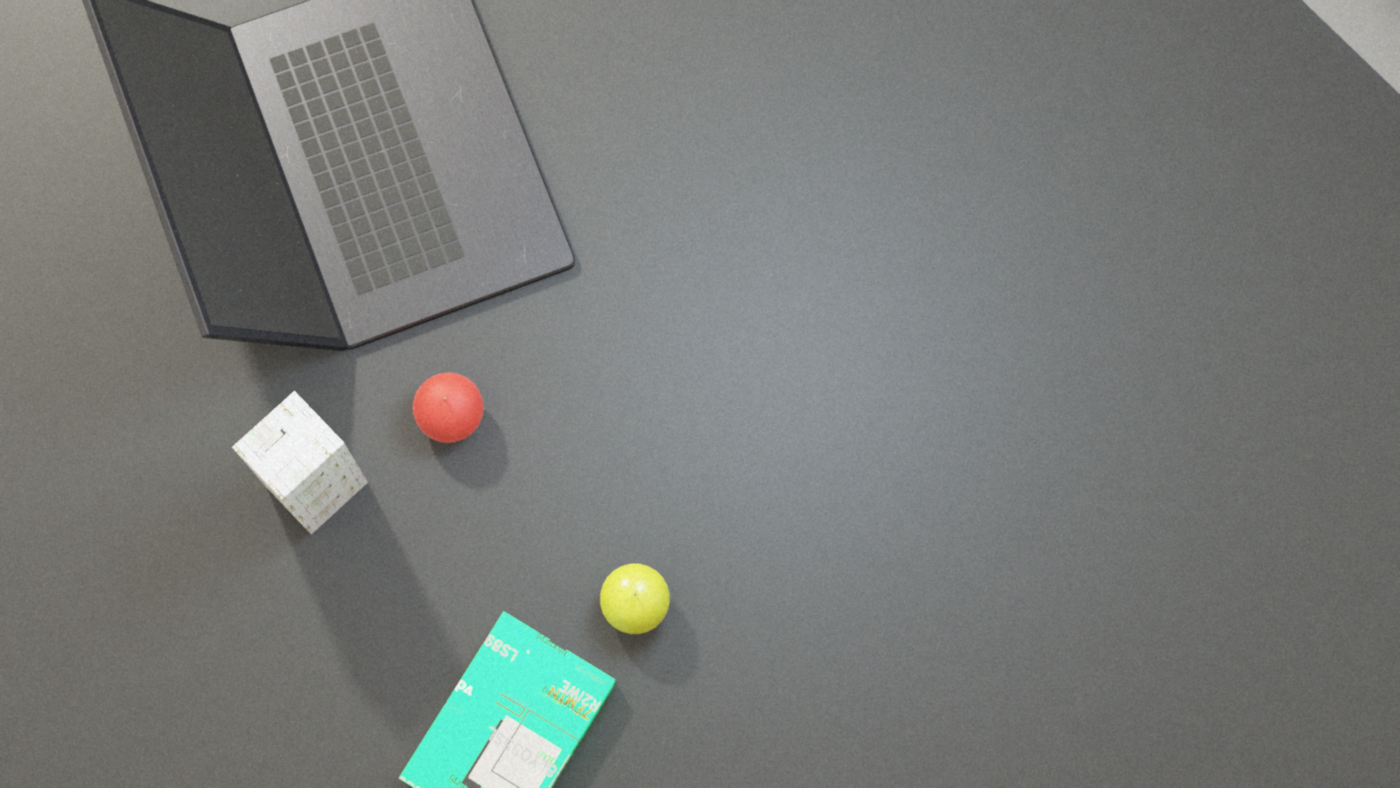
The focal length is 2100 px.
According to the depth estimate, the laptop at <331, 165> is 2.1 metres from the camera.
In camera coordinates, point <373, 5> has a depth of 2.1 metres.
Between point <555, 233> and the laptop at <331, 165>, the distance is 0.2 metres.
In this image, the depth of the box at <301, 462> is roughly 1.8 metres.
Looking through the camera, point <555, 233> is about 2.1 metres away.
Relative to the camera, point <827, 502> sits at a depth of 2.0 metres.
